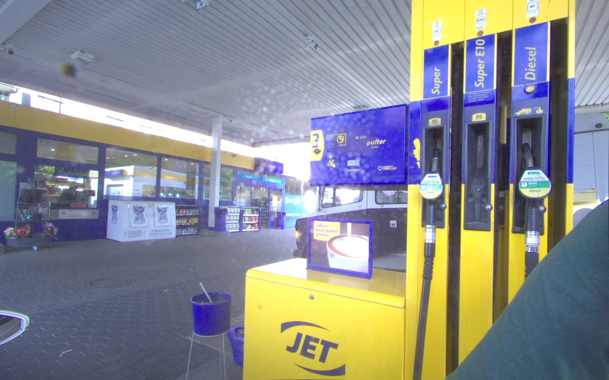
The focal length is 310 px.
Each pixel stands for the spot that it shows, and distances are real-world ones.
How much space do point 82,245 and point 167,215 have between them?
8.64ft

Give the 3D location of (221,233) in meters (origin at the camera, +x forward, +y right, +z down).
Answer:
(11.88, -3.20, 1.40)

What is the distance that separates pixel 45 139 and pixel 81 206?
6.80ft

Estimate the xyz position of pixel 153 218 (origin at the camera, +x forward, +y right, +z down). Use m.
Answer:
(10.18, -4.96, 0.72)

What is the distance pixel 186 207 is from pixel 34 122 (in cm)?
520

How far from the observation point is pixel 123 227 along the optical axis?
9.35 meters

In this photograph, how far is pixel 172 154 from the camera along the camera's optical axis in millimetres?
11621

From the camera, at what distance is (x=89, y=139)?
932 centimetres

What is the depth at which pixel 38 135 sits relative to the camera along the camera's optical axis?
27.5 feet

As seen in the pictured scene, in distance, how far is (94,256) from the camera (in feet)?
23.7

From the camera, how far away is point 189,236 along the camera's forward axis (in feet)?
37.2

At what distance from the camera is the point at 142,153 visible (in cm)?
1142

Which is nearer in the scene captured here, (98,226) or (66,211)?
(66,211)

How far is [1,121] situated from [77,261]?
13.5 ft

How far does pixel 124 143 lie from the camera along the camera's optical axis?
10.2 m

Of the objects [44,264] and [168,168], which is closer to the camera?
[44,264]

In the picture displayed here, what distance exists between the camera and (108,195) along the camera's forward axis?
9895 millimetres

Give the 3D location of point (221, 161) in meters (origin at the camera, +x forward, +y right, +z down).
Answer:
(12.64, -3.38, -1.35)

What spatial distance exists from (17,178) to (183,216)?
4.96m

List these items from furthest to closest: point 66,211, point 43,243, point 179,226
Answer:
point 179,226 → point 66,211 → point 43,243

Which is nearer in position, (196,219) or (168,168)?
(196,219)

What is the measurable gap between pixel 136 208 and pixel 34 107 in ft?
11.7

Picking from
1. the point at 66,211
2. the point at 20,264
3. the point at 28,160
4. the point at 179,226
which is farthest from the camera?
the point at 179,226
